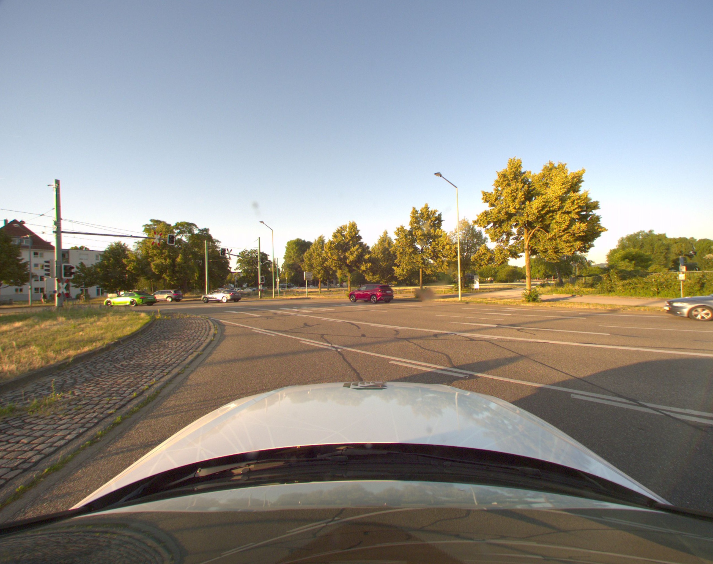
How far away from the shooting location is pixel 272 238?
3755 cm

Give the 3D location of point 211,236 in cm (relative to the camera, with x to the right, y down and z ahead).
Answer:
(-2708, -774, 4825)

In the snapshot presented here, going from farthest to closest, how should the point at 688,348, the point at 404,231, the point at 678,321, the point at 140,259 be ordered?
the point at 140,259, the point at 404,231, the point at 678,321, the point at 688,348

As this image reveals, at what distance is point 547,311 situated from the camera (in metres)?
14.2

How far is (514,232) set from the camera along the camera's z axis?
2084 cm

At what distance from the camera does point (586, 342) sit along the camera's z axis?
680 cm

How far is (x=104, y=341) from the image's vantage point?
6696 millimetres

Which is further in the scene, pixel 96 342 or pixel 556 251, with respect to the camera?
pixel 556 251

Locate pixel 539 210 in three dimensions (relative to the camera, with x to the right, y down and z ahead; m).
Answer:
(10.81, -4.17, 16.16)

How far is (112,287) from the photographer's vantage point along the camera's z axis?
148 feet

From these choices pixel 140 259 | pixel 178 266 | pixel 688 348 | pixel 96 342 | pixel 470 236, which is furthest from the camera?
pixel 140 259

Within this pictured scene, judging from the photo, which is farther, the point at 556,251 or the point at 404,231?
the point at 404,231

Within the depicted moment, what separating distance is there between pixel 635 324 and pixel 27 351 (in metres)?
17.4

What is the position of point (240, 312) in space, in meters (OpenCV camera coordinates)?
(-7.42, 1.93, 16.30)

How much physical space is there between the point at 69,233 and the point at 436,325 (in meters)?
24.5

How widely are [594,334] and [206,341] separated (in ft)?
36.4

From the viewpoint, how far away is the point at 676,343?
6.52m

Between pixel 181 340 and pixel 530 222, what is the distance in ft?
71.7

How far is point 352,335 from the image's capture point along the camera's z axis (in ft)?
26.5

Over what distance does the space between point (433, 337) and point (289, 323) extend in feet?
19.4

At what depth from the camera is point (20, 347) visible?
606cm

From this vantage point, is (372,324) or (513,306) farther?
(513,306)

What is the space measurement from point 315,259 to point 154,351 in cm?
4164
